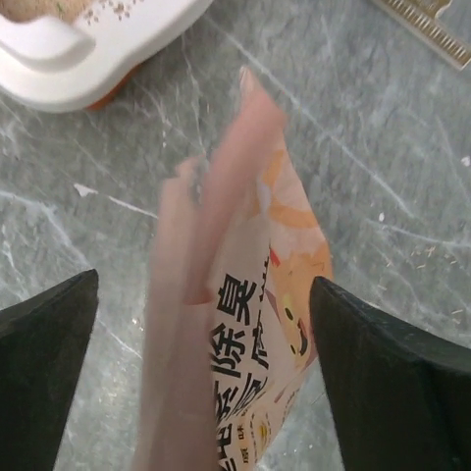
**From this vantage point, how far off is the peach-pink bag at pixel (237, 257)? A rough figure will do. Tell me briefly.**
Around 20 cm.

**teleop check: sideways distance from claw to the litter box at pixel (59, 66)? A rough figure will do. Tell me briefly.**
11 cm left, more or less.

**Forward gap along the tool axis between gripper tips and the litter box at pixel (59, 66)? A rough figure will do. Answer in a sentence.**
The litter box at pixel (59, 66) is 17 cm ahead.

**Is the peach-pink bag at pixel (237, 257) on the left or right of the gripper as seen in the photo? Answer in a sentence.**
Pretty sure it's right.

